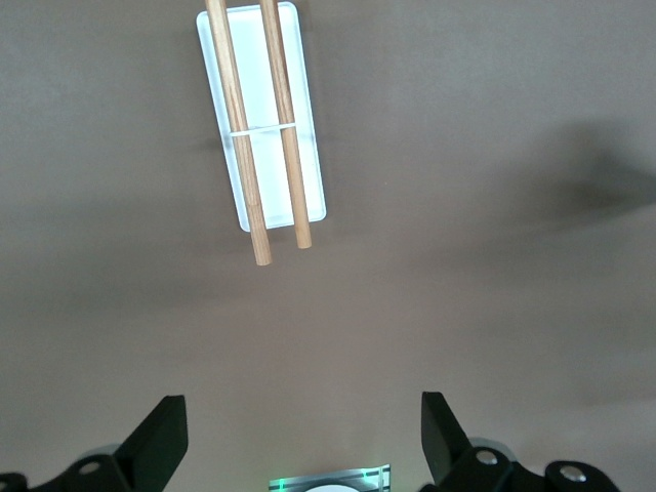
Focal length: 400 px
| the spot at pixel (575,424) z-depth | 65.4 cm |
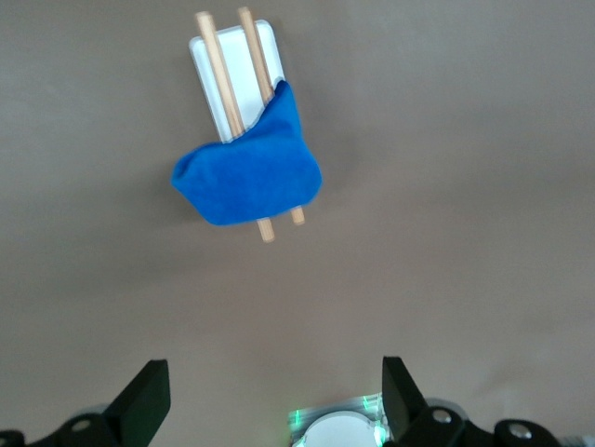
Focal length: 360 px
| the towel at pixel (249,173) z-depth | 35.9 cm |
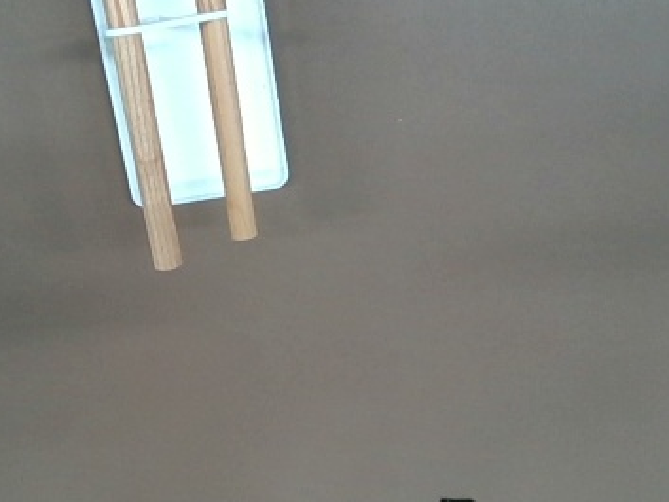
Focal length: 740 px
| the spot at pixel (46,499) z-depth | 55.0 cm |
